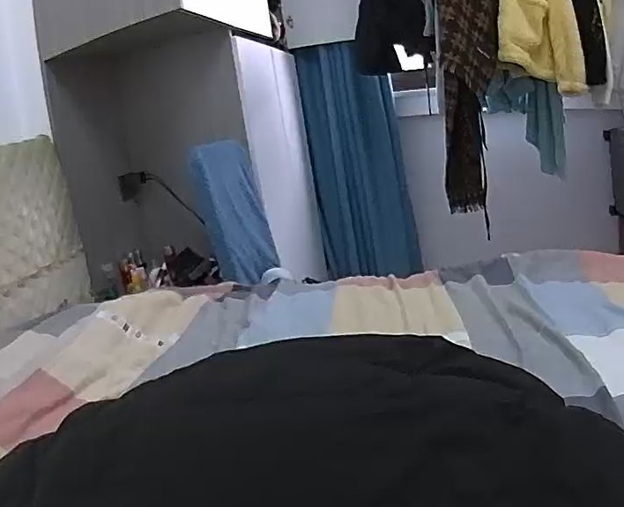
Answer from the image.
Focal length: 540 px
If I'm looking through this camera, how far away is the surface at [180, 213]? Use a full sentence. Looking through the camera, the surface at [180, 213] is about 176.3 centimetres away.
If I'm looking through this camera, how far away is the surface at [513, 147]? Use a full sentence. Looking through the camera, the surface at [513, 147] is about 230.2 centimetres away.
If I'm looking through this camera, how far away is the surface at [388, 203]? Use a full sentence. Looking through the camera, the surface at [388, 203] is about 239.2 centimetres away.
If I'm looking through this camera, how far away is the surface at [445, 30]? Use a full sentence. Looking through the camera, the surface at [445, 30] is about 128.7 centimetres away.
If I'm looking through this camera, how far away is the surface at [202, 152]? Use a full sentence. Looking through the camera, the surface at [202, 152] is about 135.0 centimetres away.
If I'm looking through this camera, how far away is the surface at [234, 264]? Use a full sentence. Looking through the camera, the surface at [234, 264] is about 139.5 centimetres away.
